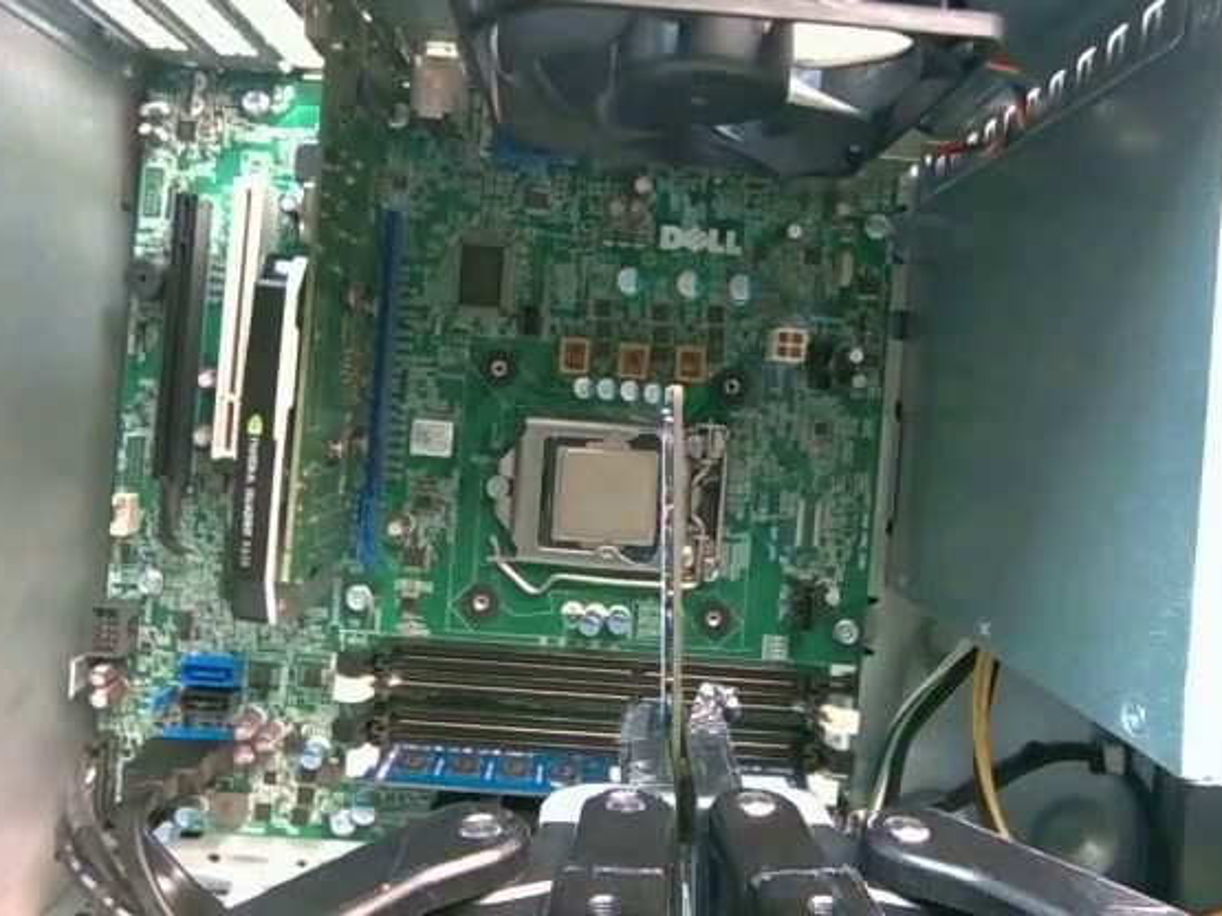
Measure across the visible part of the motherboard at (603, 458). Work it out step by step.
True size ≈ 24.4 cm
Opposite edges: (121, 399), (875, 492)
Size in the image = √((875 - 121)² + (492 - 399)²) = 760 px
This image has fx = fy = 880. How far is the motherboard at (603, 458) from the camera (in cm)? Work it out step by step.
Depth = focal length · true size / size in the image = 880 · 24.4 / 760 = 28.3 cm
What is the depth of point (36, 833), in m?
0.252
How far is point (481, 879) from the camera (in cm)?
9.1
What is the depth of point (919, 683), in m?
0.295
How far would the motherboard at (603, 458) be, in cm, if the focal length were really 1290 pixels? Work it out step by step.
Depth = focal length · true size / size in the image = 1290 · 24.4 / 760 = 41.4 cm
